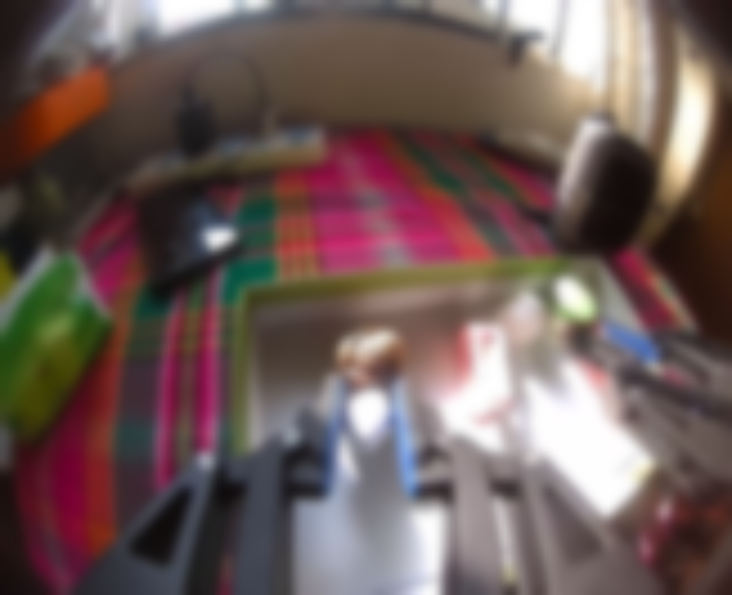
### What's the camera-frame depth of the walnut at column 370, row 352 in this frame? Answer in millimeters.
116

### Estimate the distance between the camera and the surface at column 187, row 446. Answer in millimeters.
106

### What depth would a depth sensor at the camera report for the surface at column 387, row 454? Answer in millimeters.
114

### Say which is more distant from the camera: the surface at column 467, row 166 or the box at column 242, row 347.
surface at column 467, row 166

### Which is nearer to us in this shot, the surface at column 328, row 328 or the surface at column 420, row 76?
surface at column 328, row 328

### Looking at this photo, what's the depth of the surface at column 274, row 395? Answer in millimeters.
126

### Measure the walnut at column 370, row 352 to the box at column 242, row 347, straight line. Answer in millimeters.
55

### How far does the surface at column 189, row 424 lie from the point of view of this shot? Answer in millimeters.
114

